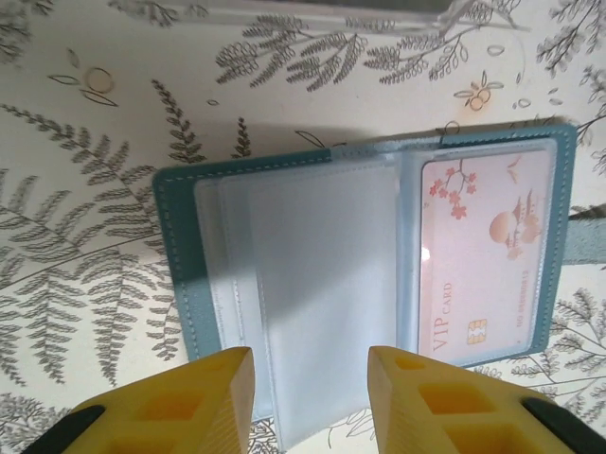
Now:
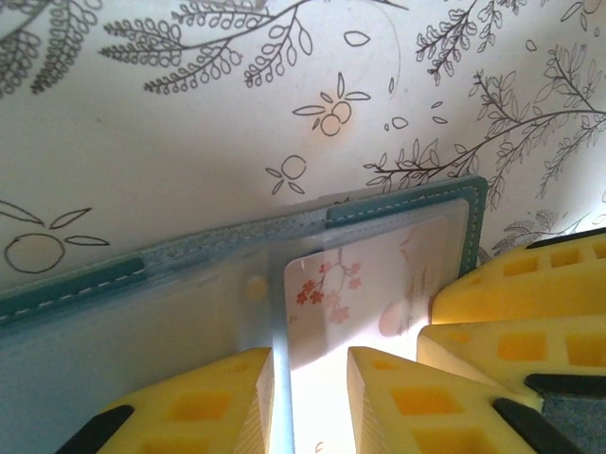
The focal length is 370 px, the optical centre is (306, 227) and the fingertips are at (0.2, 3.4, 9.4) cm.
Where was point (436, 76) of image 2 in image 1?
[552, 71]
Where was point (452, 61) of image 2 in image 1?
[564, 61]
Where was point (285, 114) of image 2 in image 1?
[449, 97]
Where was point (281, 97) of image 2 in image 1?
[447, 86]
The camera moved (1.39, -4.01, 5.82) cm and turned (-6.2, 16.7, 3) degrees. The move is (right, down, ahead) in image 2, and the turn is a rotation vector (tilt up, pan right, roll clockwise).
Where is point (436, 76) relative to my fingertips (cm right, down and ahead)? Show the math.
Same point in image 1: (552, 71)
Lens distortion: small
Corrected for the turn = (552, 71) rotated by (6.2, -16.7, -3) degrees = (418, 37)
Shift in y = 37 - 76 = -39 px
Pixels from centre = 37 - 227 = -190 px
Depth = (focal length * move down - pixels from centre * move ahead) / shift = (370 * (-4.01) - (-190) * 5.82) / (-39) = (-1483.7 - (-1105.8)) / (-39) = -377.9 / (-39) = 9.7 cm
Right of the camera = (x - centre x) * depth / focal length = (436 - 306) * 9.7 / 370 = 3.4 cm
Down from the camera = (y - centre y) * depth / focal length = (76 - 227) * 9.7 / 370 = -4.0 cm
From the fingertips = (right, down, depth) - fingertips = (3.4, -4.0, 9.7) - (0.2, 3.4, 9.4) = (3.2, -7.4, 0.3) cm
Between the fingers? no
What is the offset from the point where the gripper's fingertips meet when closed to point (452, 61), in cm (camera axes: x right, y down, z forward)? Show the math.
Same point in image 1: (564, 61)
Lens distortion: small
Corrected for the turn = (564, 61) rotated by (6.2, -16.7, -3) degrees = (428, 28)
Shift in y = 28 - 61 = -33 px
Pixels from centre = 28 - 227 = -199 px
Depth = (focal length * move down - pixels from centre * move ahead) / shift = (370 * (-4.01) - (-199) * 5.82) / (-33) = (-1483.7 - (-1158.18)) / (-33) = -325.52 / (-33) = 9.9 cm
Right of the camera = (x - centre x) * depth / focal length = (452 - 306) * 9.9 / 370 = 3.9 cm
Down from the camera = (y - centre y) * depth / focal length = (61 - 227) * 9.9 / 370 = -4.4 cm
From the fingertips = (right, down, depth) - fingertips = (3.9, -4.4, 9.9) - (0.2, 3.4, 9.4) = (3.7, -7.8, 0.5) cm
Between the fingers? no
